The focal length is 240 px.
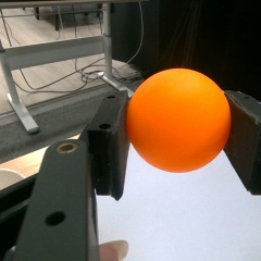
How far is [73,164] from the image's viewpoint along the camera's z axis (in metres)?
0.070

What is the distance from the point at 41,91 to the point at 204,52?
134.9cm

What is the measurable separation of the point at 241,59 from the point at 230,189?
1.255 meters

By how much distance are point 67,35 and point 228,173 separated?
10.629ft

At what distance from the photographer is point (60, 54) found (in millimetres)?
1836

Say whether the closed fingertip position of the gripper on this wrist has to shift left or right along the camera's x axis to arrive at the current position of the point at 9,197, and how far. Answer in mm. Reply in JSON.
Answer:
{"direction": "left", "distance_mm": 55}

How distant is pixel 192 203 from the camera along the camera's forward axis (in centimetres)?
36.6

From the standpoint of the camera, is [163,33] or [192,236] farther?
[163,33]

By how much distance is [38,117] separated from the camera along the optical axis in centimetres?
175.4

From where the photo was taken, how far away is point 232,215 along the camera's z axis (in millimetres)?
348

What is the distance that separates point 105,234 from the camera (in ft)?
1.077

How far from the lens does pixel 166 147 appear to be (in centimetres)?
9.4

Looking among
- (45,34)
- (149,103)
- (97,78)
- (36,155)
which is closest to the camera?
(149,103)

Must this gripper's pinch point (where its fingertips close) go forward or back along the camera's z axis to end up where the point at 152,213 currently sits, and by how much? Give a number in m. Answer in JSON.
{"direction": "forward", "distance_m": 0.247}

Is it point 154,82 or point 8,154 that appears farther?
point 8,154

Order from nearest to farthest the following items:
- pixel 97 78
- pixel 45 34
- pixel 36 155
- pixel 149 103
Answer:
pixel 149 103, pixel 36 155, pixel 97 78, pixel 45 34

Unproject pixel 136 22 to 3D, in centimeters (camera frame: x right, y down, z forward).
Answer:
(5.4, -88.8, 194.0)

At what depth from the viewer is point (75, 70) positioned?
95.90 inches

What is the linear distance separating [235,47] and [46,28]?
114.66 inches

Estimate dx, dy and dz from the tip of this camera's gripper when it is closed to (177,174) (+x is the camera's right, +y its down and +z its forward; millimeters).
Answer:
(67, 83, 309)

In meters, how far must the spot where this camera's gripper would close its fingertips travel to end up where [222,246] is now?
0.284

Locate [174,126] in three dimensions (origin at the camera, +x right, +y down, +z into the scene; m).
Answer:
(0.017, -0.001, 0.091)

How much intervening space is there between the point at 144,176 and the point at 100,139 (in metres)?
0.342

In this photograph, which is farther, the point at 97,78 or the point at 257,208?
the point at 97,78

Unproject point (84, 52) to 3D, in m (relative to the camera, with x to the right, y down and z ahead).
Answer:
(-0.362, -0.623, 1.949)

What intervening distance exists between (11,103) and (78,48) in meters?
0.642

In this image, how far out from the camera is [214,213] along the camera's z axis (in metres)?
0.351
